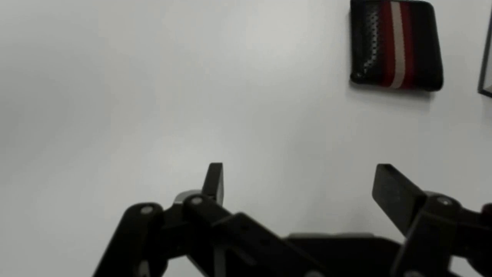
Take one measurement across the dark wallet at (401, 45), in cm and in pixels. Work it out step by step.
Actual size ≈ 8.7 cm
Edge pixels: (352, 45), (439, 45)
Apparent size = 439 − 352 = 87 px
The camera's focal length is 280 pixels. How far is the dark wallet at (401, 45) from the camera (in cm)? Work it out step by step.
Depth = focal length × actual size / apparent size = 280 × 8.7 / 87 = 28.0 cm
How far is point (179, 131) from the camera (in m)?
0.275
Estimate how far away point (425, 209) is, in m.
0.106
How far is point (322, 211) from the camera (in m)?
0.261
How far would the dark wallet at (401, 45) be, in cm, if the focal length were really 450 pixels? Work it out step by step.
Depth = focal length × actual size / apparent size = 450 × 8.7 / 87 = 45.0 cm
